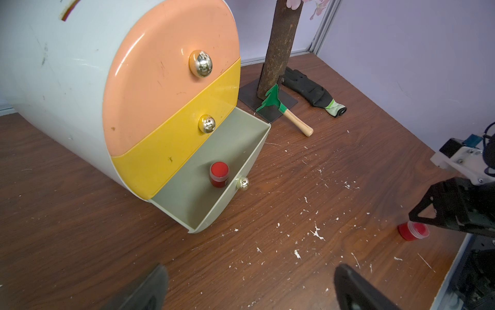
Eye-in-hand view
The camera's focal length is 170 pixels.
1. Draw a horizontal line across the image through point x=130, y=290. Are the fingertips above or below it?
above
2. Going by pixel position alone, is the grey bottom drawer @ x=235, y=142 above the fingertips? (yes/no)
yes
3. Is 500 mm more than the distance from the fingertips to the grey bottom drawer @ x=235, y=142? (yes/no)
yes
